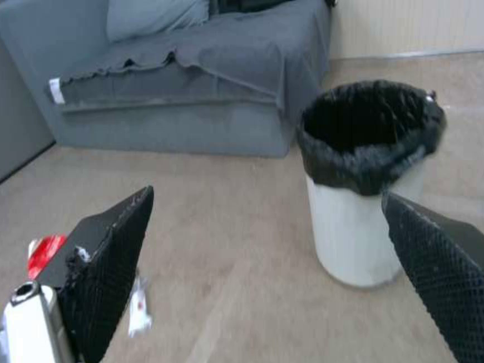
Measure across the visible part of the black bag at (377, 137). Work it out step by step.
True size: about 22.9 cm
Endpoints: (301, 119), (434, 152)
Size in the image = sqrt((434 - 301)^2 + (152 - 119)^2) = 137 px
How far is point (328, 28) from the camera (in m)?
1.131
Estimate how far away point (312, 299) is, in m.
0.581
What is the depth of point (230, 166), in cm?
99.9
